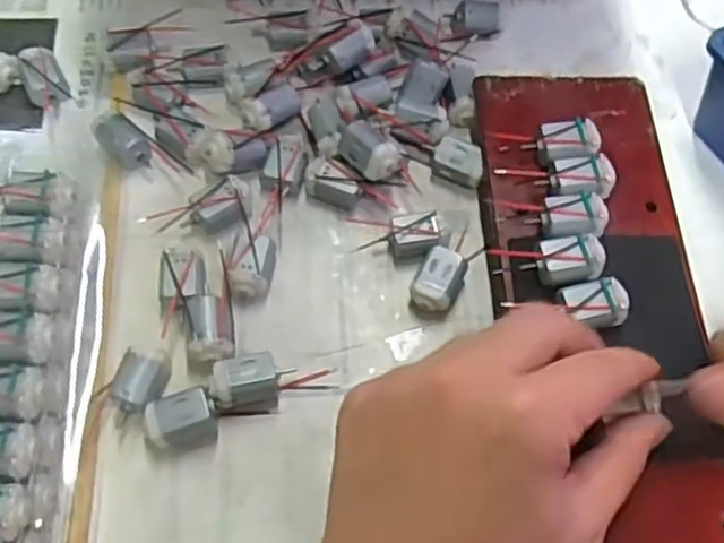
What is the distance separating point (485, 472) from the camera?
8.82 inches

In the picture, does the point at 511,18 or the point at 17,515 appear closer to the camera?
the point at 17,515

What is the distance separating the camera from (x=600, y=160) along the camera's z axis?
34.6cm

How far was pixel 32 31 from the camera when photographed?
418 mm

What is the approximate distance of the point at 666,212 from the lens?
35.0cm

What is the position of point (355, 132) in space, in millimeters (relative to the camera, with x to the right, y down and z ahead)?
(-3, -64, 361)

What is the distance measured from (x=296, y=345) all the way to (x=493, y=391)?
0.13 m

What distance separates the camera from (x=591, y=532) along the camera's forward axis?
0.811 feet

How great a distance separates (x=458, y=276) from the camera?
1.139 ft

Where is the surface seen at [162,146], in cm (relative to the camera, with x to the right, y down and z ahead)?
(-9.7, -6.1, 38.1)

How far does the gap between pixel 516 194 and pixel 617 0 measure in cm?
16.2

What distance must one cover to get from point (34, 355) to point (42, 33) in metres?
0.20

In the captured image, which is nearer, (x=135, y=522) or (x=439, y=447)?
(x=439, y=447)

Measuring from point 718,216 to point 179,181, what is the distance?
0.27 meters

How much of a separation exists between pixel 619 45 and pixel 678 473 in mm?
241

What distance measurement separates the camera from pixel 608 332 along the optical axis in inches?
12.65

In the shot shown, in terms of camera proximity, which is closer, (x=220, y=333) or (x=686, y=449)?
(x=686, y=449)

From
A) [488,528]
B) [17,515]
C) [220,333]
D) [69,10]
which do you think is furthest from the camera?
[69,10]

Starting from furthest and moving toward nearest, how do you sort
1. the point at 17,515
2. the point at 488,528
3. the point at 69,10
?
1. the point at 69,10
2. the point at 17,515
3. the point at 488,528

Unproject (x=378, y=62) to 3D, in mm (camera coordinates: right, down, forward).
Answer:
(9, -108, 401)

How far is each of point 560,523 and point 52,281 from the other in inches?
8.60

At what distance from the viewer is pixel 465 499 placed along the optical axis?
226 mm

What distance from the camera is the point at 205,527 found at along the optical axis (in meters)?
0.31
